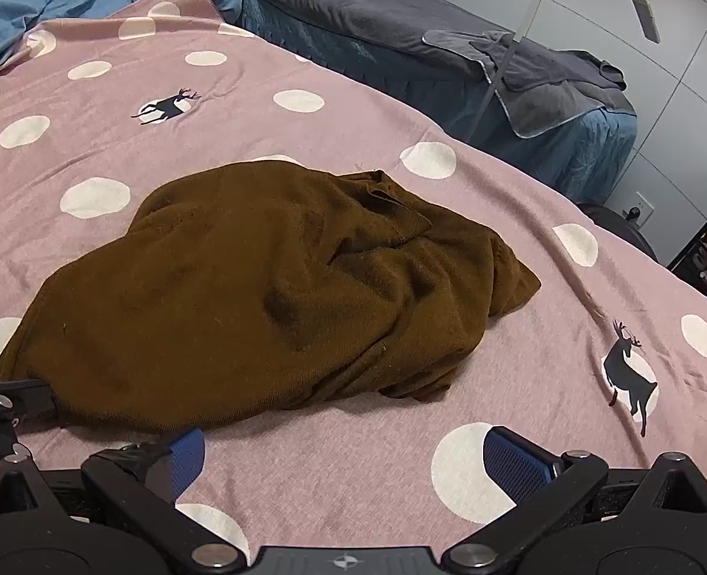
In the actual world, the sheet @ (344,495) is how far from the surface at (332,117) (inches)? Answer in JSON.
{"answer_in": 17.8}
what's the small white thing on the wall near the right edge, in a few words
wall outlet with a plug
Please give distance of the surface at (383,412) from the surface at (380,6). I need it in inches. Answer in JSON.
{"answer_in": 46.0}
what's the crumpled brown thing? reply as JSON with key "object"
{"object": "piece of fabric, possibly a garment"}
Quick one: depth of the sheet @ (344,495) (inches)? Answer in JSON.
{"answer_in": 8.8}
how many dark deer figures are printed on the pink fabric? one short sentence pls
There are two deer figures.
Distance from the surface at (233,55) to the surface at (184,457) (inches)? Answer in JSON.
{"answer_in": 25.9}
